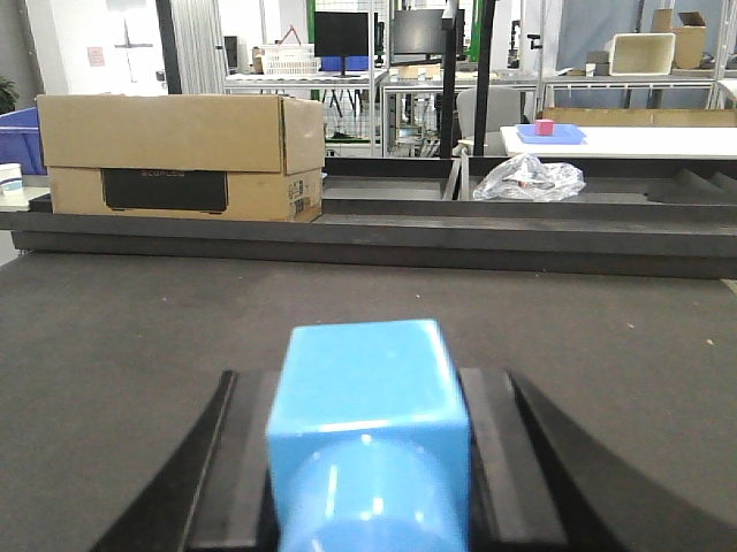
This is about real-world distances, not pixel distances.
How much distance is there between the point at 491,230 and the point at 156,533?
2.923 feet

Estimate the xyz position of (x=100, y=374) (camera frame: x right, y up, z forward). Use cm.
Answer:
(-32.5, -14.3, 70.0)

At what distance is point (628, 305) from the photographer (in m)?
0.833

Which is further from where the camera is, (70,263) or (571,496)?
(70,263)

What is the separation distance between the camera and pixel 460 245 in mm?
948

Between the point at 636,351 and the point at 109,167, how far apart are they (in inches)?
35.24

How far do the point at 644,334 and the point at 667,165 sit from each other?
1116 mm

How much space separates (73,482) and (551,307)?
0.628 metres

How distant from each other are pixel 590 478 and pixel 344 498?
0.103ft

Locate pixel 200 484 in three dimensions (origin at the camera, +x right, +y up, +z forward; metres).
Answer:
(-0.023, -0.032, 0.080)

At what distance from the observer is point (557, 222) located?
3.596 ft

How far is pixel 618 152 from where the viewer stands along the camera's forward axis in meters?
1.859

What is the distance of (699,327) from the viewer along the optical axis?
30.29 inches

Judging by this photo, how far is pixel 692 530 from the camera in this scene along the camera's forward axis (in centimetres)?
6.4

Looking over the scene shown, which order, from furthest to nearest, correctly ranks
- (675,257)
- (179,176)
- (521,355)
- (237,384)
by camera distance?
(179,176)
(675,257)
(521,355)
(237,384)

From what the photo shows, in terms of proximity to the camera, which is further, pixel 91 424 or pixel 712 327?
pixel 712 327

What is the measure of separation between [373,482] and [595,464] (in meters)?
0.030

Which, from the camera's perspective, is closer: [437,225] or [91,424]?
[91,424]

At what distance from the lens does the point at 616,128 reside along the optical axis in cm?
222.4

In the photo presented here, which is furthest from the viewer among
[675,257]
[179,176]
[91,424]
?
[179,176]

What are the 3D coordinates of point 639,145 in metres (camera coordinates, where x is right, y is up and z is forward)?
(0.905, 0.374, 1.937)

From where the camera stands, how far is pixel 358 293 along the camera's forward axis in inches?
35.05

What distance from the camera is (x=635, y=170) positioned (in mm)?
1701
